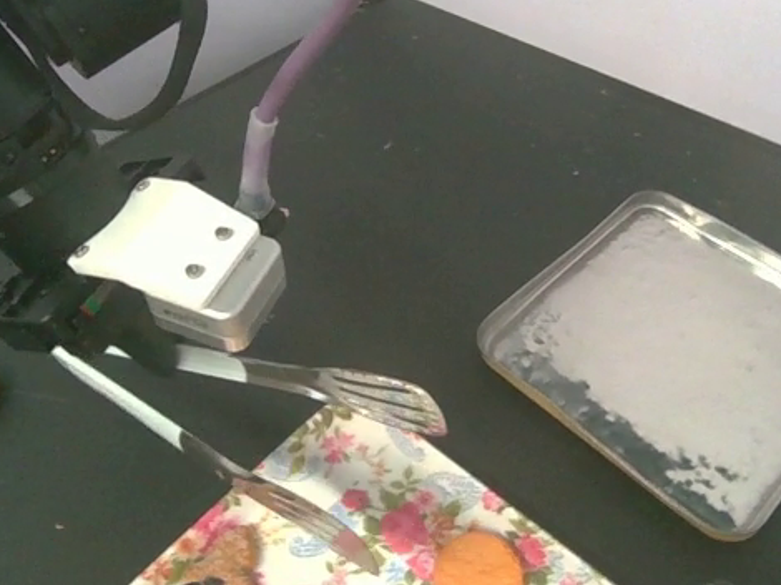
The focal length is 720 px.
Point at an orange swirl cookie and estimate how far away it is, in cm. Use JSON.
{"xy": [479, 577], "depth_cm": 33.3}
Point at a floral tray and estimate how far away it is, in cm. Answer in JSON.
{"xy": [366, 469], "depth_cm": 38.4}
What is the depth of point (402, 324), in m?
0.455
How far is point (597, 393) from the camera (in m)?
0.408
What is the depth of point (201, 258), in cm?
26.6
